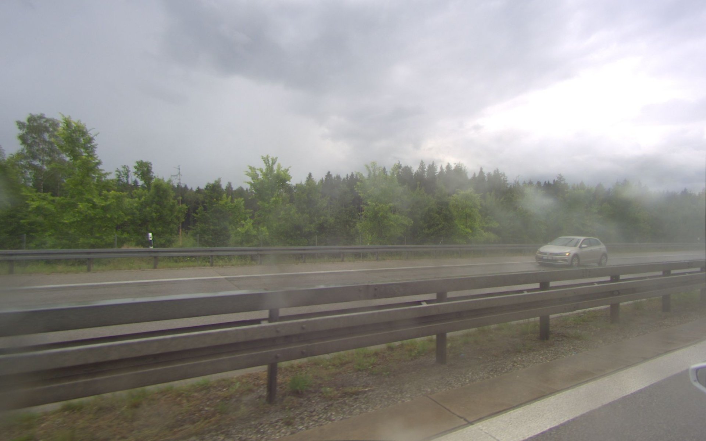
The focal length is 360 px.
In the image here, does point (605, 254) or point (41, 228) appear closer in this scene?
point (605, 254)

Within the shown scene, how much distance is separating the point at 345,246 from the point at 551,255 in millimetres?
10290

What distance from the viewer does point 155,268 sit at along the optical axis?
13214 millimetres

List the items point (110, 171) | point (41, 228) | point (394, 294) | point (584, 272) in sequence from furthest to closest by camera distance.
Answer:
1. point (110, 171)
2. point (41, 228)
3. point (584, 272)
4. point (394, 294)

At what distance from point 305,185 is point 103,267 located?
10512mm

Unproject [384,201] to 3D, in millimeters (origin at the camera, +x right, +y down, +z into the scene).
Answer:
(1782, -1318, 22712)

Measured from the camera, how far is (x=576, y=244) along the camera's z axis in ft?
57.5

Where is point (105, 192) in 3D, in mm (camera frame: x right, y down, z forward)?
(-10673, -1248, 15464)

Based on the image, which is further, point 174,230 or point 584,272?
point 174,230

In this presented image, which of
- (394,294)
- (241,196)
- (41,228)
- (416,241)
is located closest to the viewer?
(394,294)

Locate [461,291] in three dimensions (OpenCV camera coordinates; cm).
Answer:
(137, 86, 469)

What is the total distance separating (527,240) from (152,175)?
1065 inches

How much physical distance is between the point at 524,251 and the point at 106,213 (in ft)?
78.4

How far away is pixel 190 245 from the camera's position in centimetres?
1417

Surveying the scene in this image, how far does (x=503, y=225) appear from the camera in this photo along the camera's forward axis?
2718cm

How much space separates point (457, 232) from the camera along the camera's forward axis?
25.9 meters

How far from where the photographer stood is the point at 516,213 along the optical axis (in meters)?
30.2

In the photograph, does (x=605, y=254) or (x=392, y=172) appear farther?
(x=392, y=172)

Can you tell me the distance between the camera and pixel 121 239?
15.8 m

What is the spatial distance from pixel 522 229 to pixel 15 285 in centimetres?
3110

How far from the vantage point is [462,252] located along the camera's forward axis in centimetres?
2162

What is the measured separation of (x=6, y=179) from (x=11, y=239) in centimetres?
228

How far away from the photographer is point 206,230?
58.2 feet
